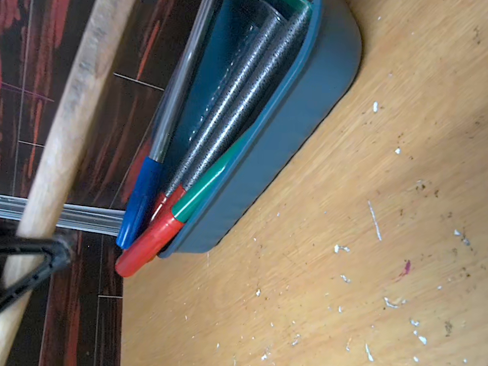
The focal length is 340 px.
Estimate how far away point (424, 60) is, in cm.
24.3
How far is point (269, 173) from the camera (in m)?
0.357
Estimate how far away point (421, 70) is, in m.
0.245
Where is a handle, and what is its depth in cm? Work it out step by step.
Location: (146, 185)
Edges: (125, 248), (155, 160)
Size in pixels = √((155 - 125)² + (248 - 160)²) = 93 px
Actual size ≈ 10.9 cm
Depth = focal length · actual size / size in pixels = 340 · 10.9 / 93 = 39.8 cm
